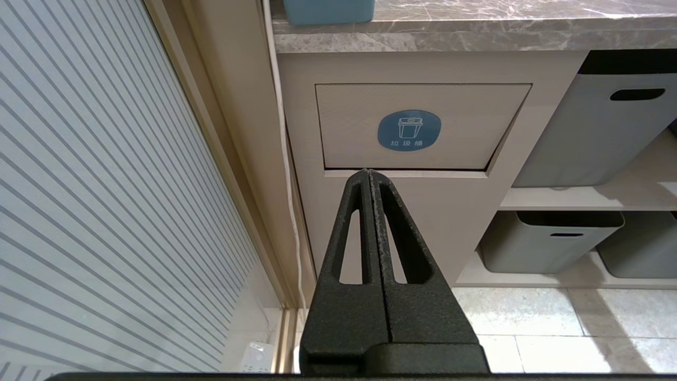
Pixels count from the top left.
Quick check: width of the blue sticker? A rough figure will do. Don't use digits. ten centimetres
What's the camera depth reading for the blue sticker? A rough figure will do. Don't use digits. fifty-six centimetres
